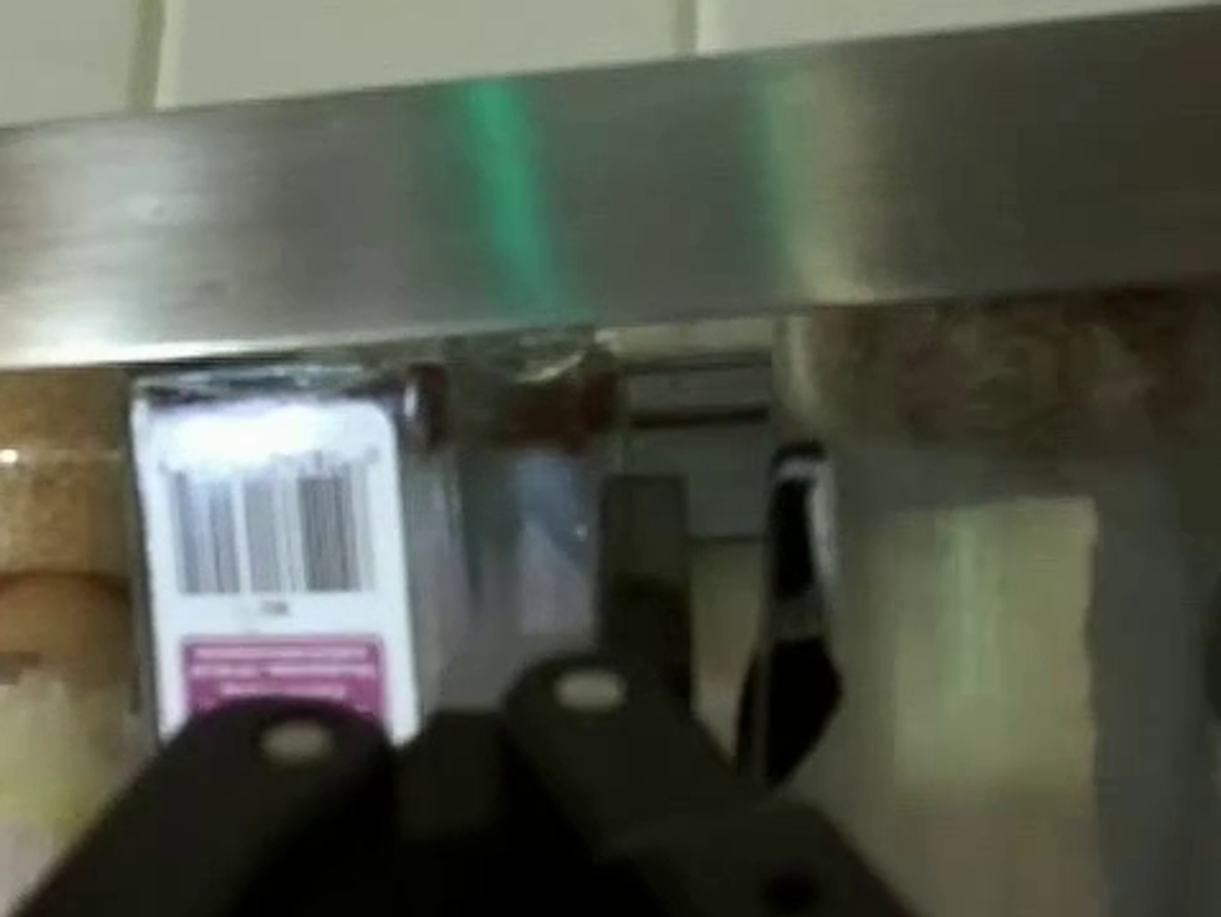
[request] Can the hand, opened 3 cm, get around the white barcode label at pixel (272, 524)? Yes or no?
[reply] Yes
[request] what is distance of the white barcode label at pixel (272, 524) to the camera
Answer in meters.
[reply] 0.184 m.
